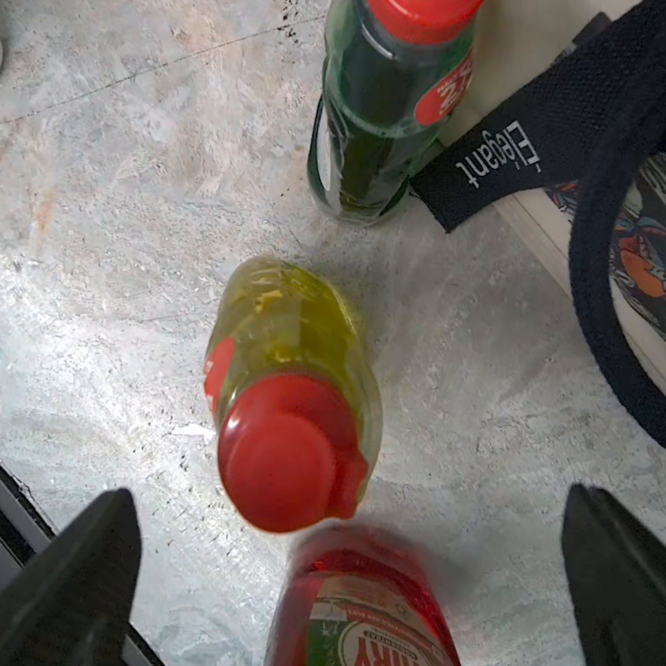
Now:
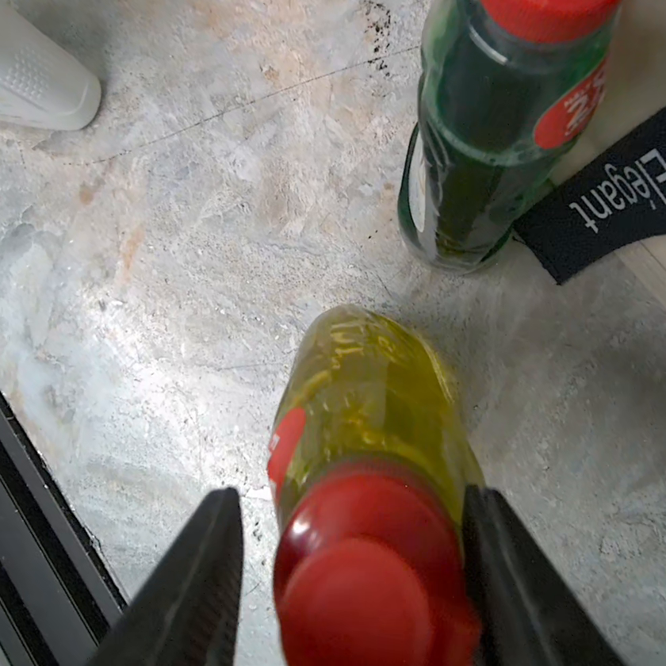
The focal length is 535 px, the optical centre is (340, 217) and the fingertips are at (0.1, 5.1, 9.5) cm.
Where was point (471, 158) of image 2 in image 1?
[366, 132]
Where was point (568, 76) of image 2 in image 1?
[440, 68]
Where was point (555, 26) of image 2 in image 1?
[426, 33]
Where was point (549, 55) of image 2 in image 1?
[424, 53]
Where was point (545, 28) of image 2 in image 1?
[419, 34]
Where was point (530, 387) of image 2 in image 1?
[423, 321]
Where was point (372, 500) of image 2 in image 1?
[291, 390]
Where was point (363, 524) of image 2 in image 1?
[284, 406]
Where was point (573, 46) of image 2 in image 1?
[442, 47]
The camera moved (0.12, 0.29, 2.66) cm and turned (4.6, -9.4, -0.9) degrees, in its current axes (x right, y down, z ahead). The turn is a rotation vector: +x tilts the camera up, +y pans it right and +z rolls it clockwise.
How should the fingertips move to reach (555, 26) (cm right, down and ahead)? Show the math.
In image 1: (426, 33)
Lens distortion: small
With the camera's turn undone = (426, 33) rotated by (-4.6, 9.4, 0.9) degrees = (519, 76)
Parallax in y = 76 - 26 = 50 px
Pixels from centre = 76 - 217 = -141 px
Depth = (focal length * move down - pixels from centre * move ahead) / parallax = (535 * 0.29 - (-141) * 2.66) / 50 = (155.15 - (-375.06)) / 50 = 530.21 / 50 = 10.6 cm
Right of the camera ≈ 4.2 cm
Down from the camera ≈ -3.5 cm
From the fingertips = (right, down, depth) - fingertips = (4.2, -3.5, 10.6) - (0.1, 5.1, 9.5) = (4.1, -8.6, 1.1) cm
Between the fingers? no
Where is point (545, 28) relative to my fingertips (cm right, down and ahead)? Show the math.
In image 1: (419, 34)
Lens distortion: small
With the camera's turn undone = (419, 34) rotated by (-4.6, 9.4, 0.9) degrees = (511, 77)
Parallax in y = 77 - 28 = 49 px
Pixels from centre = 77 - 217 = -140 px
Depth = (focal length * move down - pixels from centre * move ahead) / parallax = (535 * 0.29 - (-140) * 2.66) / 49 = (155.15 - (-372.4)) / 49 = 527.55 / 49 = 10.8 cm
Right of the camera ≈ 4.1 cm
Down from the camera ≈ -3.6 cm
From the fingertips = (right, down, depth) - fingertips = (4.1, -3.6, 10.8) - (0.1, 5.1, 9.5) = (4.0, -8.7, 1.3) cm
Between the fingers? no
